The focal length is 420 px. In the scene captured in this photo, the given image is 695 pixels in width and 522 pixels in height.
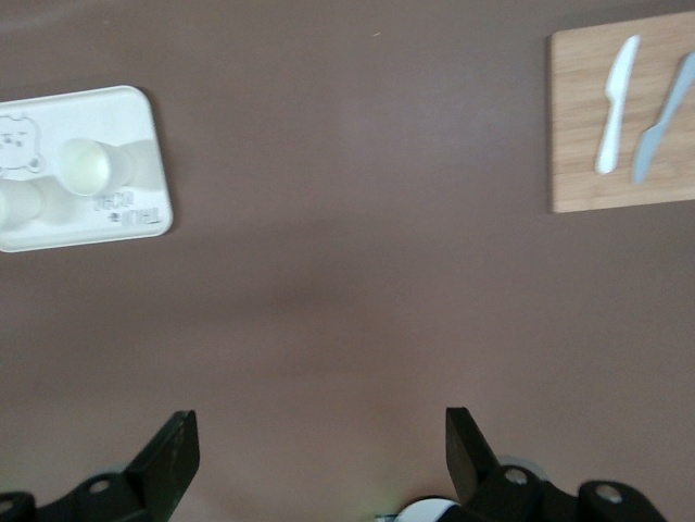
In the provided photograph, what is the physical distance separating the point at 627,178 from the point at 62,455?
3.419 feet

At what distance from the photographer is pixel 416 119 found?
593 mm

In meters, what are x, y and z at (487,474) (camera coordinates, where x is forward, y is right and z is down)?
(0.110, 0.036, 0.056)

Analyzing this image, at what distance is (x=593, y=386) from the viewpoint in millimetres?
662

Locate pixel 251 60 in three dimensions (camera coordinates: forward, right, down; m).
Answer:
(0.590, -0.139, -0.285)

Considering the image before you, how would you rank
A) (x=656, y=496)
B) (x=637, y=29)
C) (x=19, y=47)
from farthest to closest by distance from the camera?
(x=656, y=496) > (x=19, y=47) > (x=637, y=29)

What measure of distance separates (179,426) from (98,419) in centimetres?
75.7

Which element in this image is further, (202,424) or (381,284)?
(202,424)

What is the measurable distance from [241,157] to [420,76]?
0.28 metres

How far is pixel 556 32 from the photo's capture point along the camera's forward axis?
1.819 feet

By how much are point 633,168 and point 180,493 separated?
0.66 meters

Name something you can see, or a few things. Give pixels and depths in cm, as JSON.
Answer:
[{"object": "cup", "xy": [87, 162], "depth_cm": 58.7}, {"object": "tray", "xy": [130, 224], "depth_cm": 65.4}]

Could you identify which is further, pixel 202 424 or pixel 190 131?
pixel 202 424

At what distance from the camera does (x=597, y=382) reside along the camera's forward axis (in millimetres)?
660

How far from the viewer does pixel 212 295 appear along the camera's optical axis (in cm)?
67.2

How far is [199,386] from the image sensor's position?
0.71 metres

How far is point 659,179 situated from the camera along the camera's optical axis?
0.58 metres

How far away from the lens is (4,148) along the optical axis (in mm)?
644
